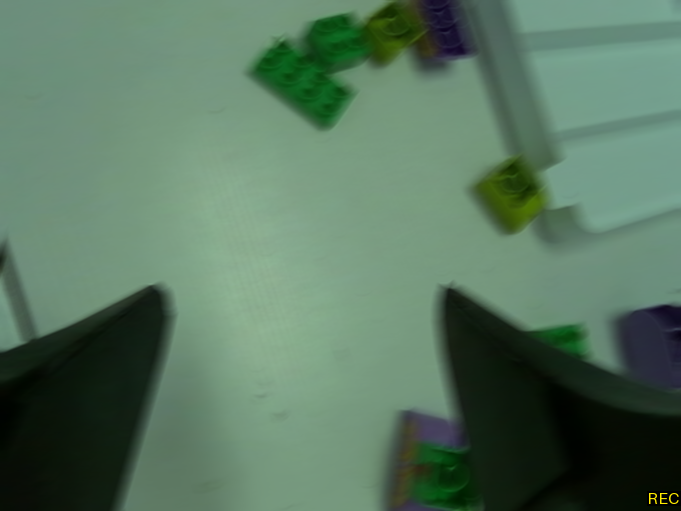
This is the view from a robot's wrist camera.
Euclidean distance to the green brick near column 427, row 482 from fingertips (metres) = 0.185
